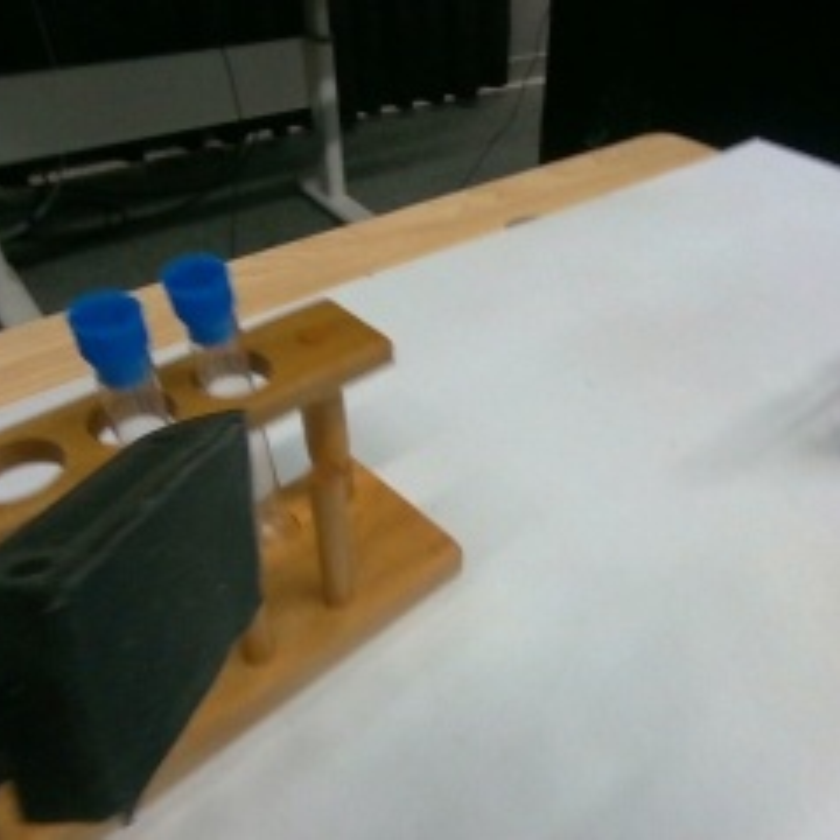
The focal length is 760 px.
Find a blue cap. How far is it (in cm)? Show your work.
Pixel: (194, 274)
Endpoints: (190, 258), (211, 343)
Apparent size = √((211 − 190)² + (343 − 258)²) = 88 px
Actual size ≈ 2.2 cm
Depth = focal length × actual size / apparent size = 760 × 2.2 / 88 = 19.0 cm
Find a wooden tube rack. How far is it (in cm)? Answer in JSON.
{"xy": [337, 593], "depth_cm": 23.9}
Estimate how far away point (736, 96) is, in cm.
128.1
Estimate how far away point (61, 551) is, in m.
0.061
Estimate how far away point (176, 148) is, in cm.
200.8
